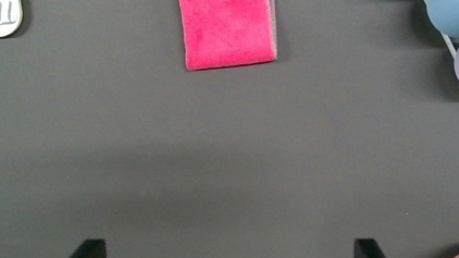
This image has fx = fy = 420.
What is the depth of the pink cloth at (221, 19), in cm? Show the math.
True span ≈ 12.0 cm
Endpoints: (183, 23), (274, 14)
Apparent span = √((274 − 183)² + (23 − 14)²) = 91 px
Depth = focal length × true span / apparent span = 420 × 12.0 / 91 = 55.4 cm
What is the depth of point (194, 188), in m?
0.610
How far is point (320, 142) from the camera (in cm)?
58.9
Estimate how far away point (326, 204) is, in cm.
60.4
